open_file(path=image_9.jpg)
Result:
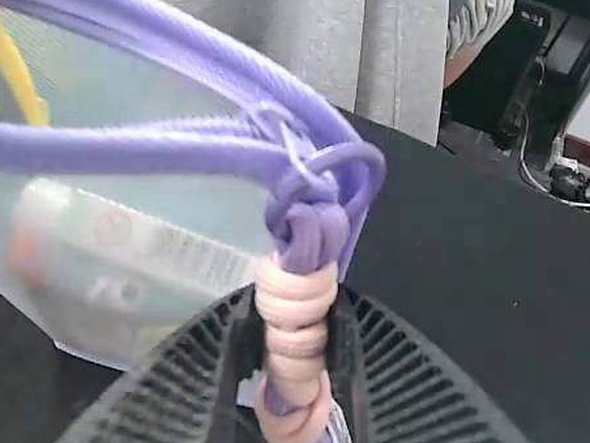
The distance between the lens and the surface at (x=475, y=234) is 0.365 m.
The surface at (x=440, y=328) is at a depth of 0.317 m.
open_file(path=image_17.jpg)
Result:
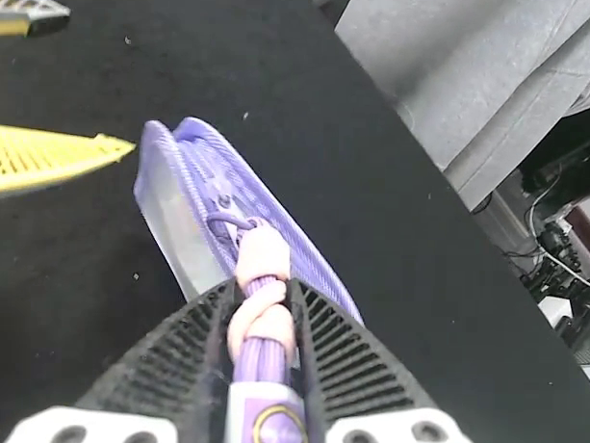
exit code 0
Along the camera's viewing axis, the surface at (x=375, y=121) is 0.524 m out.
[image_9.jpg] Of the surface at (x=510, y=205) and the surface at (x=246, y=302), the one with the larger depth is the surface at (x=510, y=205).
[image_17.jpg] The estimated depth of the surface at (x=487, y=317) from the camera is 0.470 m.
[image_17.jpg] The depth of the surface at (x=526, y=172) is 1.734 m.
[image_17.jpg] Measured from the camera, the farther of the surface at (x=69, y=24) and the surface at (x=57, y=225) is the surface at (x=69, y=24).
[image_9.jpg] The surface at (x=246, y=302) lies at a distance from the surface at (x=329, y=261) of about 0.020 m.
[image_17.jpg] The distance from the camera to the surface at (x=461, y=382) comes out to 0.429 m.
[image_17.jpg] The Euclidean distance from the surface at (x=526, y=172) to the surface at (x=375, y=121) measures 1.458 m.
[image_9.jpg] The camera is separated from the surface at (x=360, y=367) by 0.105 m.
